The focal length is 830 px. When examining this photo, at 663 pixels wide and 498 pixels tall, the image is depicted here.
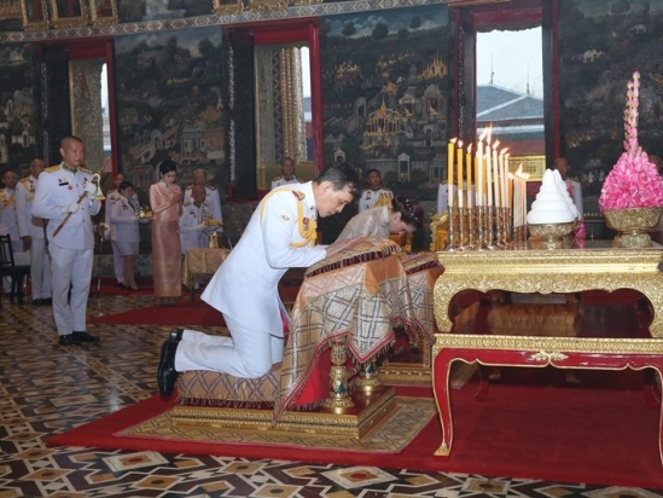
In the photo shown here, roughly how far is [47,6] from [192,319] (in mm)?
9733

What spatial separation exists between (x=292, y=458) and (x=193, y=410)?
36.7 inches

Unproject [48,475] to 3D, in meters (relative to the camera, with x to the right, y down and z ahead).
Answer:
(-1.46, 1.17, 4.31)

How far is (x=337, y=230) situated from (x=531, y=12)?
205 inches

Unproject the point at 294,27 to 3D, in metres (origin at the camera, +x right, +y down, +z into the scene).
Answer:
(-0.71, -4.20, 15.69)

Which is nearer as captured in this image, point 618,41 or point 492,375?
point 492,375

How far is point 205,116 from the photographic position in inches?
641

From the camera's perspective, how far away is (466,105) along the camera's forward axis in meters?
14.8

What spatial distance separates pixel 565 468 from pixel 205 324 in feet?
20.8

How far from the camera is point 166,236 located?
11995mm

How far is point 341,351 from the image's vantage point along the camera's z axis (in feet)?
16.0

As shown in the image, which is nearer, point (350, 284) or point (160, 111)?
point (350, 284)

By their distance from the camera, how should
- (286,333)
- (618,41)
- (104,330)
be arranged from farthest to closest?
1. (618,41)
2. (104,330)
3. (286,333)

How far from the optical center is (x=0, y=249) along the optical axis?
12.9 meters

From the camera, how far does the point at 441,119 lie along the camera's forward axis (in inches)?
577

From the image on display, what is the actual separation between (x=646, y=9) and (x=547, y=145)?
267 cm

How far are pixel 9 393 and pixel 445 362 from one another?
3745 millimetres

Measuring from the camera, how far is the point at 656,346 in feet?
12.8

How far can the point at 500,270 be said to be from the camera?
414 centimetres

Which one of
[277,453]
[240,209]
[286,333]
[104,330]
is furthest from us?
[240,209]

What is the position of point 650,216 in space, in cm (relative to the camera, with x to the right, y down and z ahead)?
(166, -17, 430)

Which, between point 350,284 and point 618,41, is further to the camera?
point 618,41

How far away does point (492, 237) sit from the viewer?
460cm
